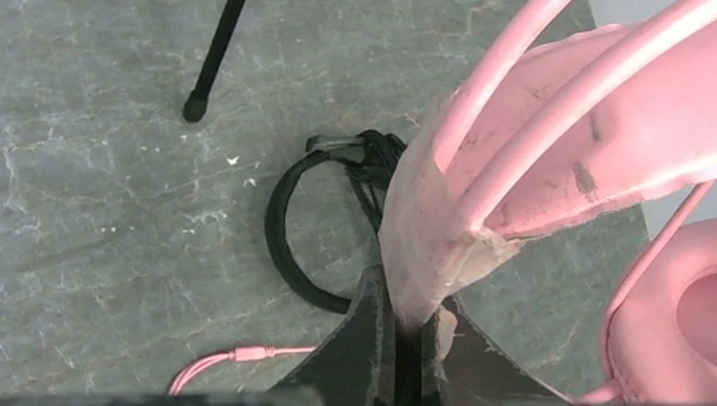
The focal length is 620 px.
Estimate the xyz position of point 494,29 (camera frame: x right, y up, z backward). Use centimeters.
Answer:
(18.1, 23.0, -79.7)

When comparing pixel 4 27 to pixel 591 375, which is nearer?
pixel 4 27

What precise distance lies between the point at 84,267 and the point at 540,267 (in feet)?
1.604

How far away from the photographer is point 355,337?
0.327ft

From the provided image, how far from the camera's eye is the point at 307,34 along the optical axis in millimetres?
644

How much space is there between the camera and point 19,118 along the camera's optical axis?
492 mm

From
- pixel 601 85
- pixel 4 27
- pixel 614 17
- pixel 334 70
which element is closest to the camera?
pixel 601 85

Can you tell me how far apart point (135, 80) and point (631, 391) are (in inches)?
18.69

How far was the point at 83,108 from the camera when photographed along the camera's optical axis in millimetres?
516

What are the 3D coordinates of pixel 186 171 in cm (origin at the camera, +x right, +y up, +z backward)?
(-14.6, 2.8, -54.4)

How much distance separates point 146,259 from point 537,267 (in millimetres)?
440

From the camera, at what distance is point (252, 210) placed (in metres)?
0.563

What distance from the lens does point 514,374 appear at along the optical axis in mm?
83

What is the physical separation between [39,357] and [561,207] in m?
0.452

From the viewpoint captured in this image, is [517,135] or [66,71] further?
[66,71]

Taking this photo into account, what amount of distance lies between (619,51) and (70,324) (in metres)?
0.471

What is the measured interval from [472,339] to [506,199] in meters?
0.025

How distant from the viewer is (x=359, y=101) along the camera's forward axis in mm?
656

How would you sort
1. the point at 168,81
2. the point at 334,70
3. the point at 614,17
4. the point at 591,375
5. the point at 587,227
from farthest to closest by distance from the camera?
1. the point at 614,17
2. the point at 587,227
3. the point at 591,375
4. the point at 334,70
5. the point at 168,81

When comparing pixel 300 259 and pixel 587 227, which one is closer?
pixel 300 259

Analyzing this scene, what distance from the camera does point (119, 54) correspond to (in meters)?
0.542

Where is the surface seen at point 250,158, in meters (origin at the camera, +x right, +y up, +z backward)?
(-0.097, 0.041, -0.577)

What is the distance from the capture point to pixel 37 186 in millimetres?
485
